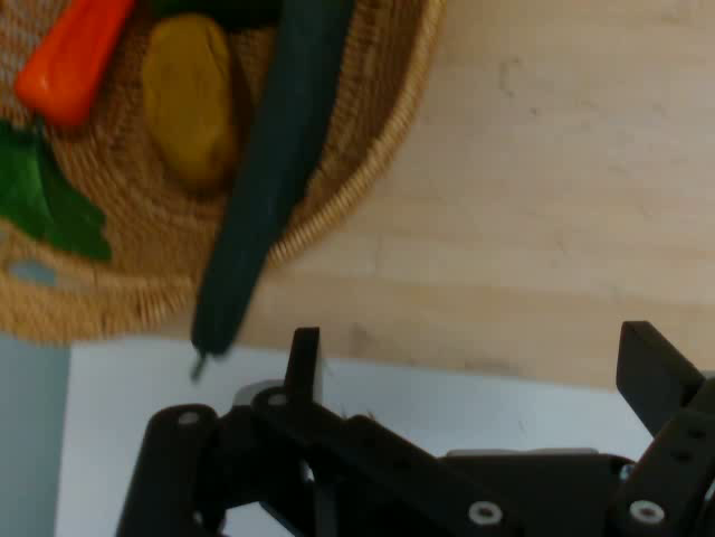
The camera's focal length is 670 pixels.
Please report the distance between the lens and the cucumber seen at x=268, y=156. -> 31.3 cm
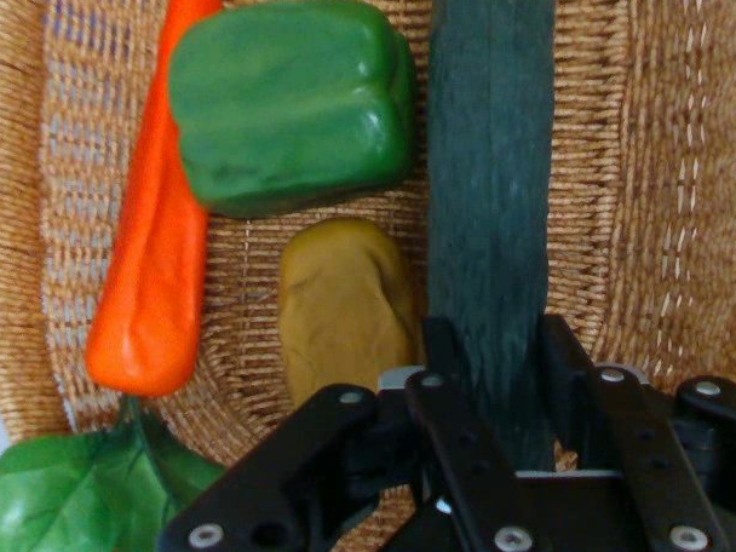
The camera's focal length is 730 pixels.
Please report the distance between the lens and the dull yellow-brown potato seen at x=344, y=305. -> 23.5 cm
